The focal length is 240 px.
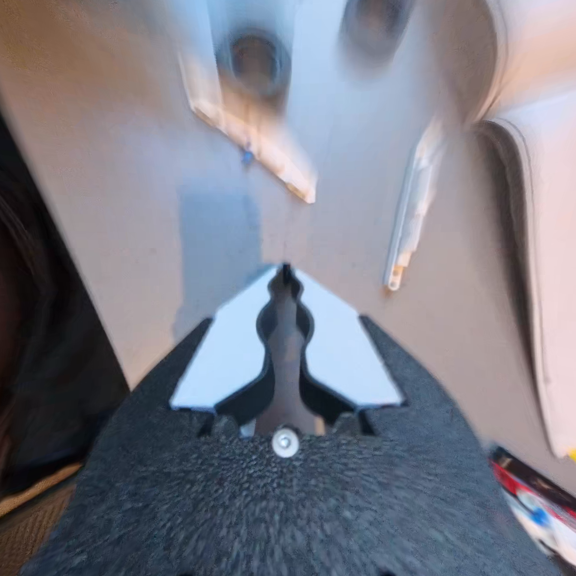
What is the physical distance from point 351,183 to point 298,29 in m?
0.104

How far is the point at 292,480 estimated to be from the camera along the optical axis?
0.046 metres

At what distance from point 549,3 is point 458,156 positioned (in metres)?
0.086

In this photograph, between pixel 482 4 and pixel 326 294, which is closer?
pixel 326 294

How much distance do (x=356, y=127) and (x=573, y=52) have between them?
5.62 inches

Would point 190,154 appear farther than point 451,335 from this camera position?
No

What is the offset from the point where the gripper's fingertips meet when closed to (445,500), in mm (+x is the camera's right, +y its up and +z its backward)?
(29, -53, 109)

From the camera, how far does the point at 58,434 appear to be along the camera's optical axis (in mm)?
205

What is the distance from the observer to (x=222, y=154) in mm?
155

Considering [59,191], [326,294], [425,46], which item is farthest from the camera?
[425,46]

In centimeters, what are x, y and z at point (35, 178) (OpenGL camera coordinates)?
(-15.1, 6.6, -14.5)

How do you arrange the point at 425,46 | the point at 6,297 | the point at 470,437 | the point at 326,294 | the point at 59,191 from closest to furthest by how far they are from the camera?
the point at 470,437 < the point at 326,294 < the point at 59,191 < the point at 425,46 < the point at 6,297

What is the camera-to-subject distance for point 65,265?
241 mm

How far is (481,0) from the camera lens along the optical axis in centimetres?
14.8

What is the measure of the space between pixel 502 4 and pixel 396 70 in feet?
0.196

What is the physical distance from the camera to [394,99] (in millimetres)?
166

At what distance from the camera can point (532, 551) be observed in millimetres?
41

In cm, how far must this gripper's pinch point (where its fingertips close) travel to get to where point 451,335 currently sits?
13.3

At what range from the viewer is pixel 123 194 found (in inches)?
5.88

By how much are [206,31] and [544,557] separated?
0.836 feet

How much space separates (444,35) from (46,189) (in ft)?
0.906

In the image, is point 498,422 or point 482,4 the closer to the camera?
point 482,4

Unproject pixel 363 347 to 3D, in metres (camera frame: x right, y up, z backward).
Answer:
(0.025, -0.020, -0.080)

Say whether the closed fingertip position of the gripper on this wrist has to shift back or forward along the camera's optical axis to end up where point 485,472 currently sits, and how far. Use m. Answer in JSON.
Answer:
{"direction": "back", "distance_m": 0.102}

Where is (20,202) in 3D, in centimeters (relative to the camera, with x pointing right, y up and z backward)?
(-25.8, 8.3, -23.3)

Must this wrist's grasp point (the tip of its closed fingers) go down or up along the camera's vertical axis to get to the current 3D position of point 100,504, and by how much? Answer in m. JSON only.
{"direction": "down", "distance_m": 0.054}

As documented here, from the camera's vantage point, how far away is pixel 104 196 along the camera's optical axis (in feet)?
0.486
